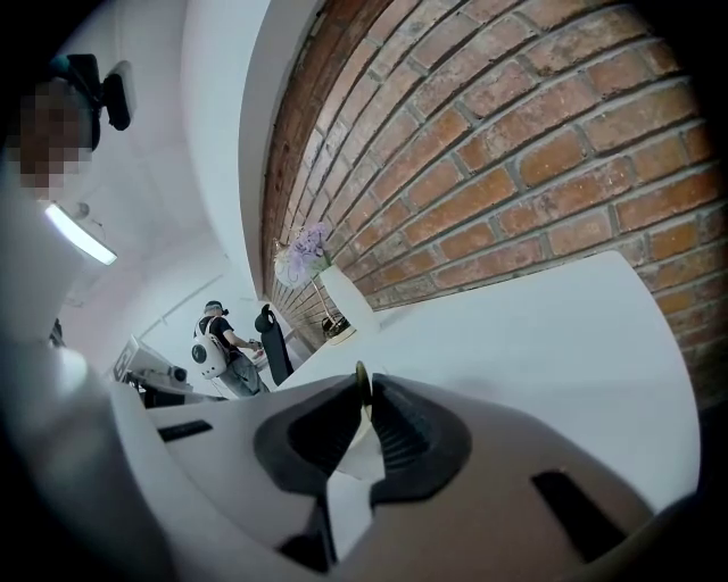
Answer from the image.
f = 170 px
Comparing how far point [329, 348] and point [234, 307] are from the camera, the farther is point [234, 307].
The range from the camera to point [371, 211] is 390 mm.
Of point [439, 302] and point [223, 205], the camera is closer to point [439, 302].
